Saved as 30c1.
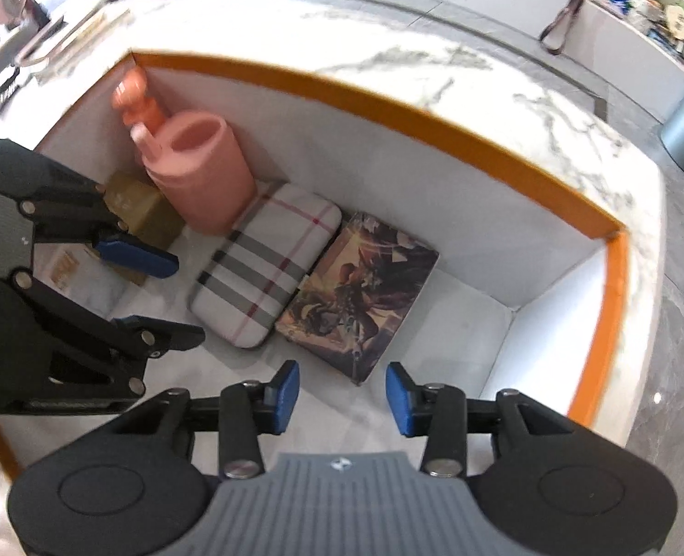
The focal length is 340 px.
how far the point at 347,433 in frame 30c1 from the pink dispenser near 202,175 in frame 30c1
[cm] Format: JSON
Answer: {"result_cm": 16.7}
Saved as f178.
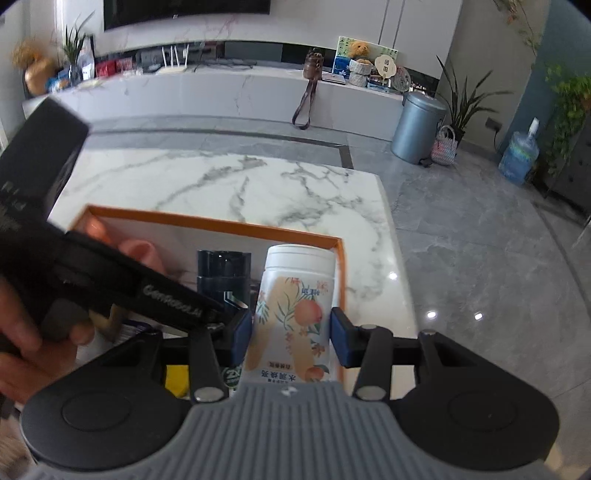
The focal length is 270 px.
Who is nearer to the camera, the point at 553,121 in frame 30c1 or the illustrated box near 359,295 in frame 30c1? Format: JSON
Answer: {"result": "illustrated box near 359,295 in frame 30c1"}
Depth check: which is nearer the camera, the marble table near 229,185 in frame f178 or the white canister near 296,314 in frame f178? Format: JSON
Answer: {"result": "white canister"}
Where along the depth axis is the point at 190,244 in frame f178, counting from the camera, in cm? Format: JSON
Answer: {"result_cm": 29.3}
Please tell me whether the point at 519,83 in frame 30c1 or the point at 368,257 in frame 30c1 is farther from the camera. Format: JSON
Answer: {"result": "point at 519,83 in frame 30c1"}
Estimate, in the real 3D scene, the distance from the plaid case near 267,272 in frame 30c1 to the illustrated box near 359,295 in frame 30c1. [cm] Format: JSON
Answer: {"result_cm": 5.5}
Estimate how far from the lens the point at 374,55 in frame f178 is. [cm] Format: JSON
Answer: {"result_cm": 133.4}
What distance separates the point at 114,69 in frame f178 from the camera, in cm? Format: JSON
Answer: {"result_cm": 139.3}
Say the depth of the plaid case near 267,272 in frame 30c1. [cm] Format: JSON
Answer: {"result_cm": 19.6}
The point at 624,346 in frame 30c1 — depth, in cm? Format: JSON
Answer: {"result_cm": 18.9}
